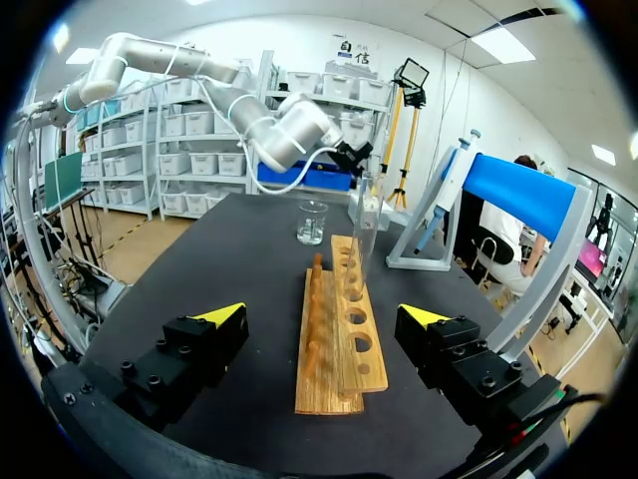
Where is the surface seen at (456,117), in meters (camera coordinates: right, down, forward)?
(1.731, -1.514, 2.028)

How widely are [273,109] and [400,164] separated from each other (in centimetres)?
155.3

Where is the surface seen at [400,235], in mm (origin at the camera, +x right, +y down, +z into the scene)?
(223, 4, 583)

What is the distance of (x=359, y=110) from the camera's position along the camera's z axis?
184.0cm

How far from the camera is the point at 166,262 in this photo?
320 mm

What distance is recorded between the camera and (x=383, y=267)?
1.375 feet

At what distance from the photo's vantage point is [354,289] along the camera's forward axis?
0.678 ft

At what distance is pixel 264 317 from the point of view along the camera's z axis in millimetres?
266

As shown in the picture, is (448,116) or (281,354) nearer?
(281,354)

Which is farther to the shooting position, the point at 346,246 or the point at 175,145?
the point at 175,145

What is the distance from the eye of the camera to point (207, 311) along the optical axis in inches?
9.90

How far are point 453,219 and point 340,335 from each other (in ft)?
1.177

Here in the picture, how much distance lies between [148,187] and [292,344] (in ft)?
8.837

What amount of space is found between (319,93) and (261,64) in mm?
622

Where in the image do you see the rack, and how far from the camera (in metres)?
(340,329), 0.167 metres

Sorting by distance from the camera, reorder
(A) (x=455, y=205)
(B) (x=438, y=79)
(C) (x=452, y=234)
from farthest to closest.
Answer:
(B) (x=438, y=79)
(C) (x=452, y=234)
(A) (x=455, y=205)

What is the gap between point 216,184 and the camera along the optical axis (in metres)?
2.144

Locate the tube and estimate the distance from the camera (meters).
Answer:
(363, 223), 0.173 meters

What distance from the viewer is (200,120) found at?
156.6 cm
